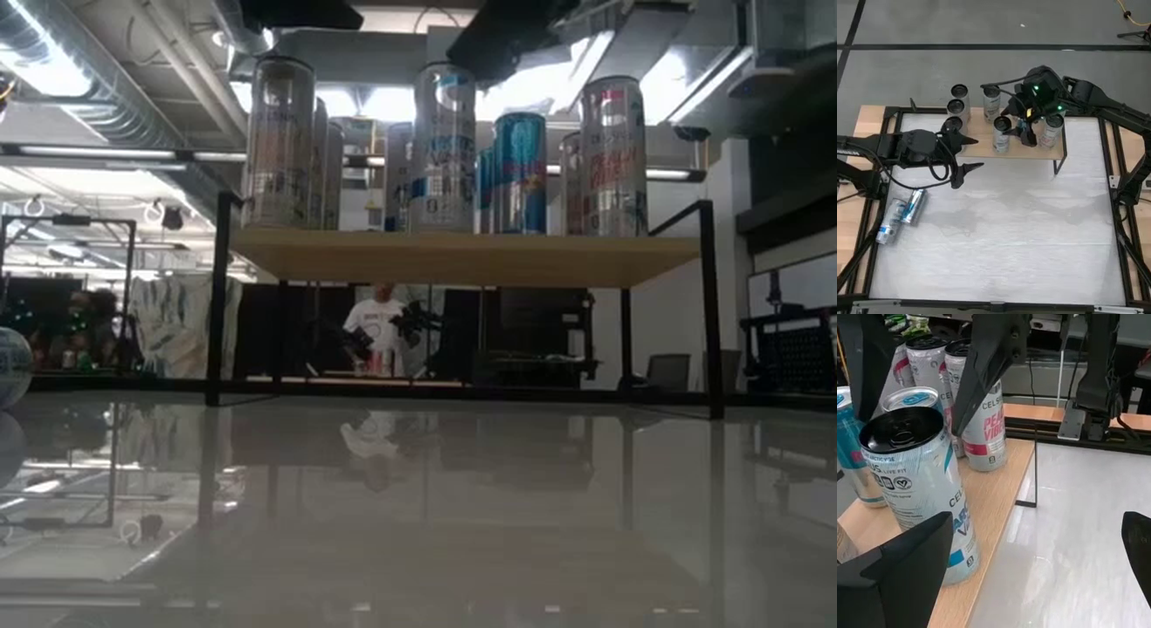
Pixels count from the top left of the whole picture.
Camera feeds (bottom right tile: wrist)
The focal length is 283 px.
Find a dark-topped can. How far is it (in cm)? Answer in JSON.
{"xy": [915, 480], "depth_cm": 17.4}
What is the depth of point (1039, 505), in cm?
52.6
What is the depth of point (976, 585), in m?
0.257
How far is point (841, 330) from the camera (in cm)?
17.4
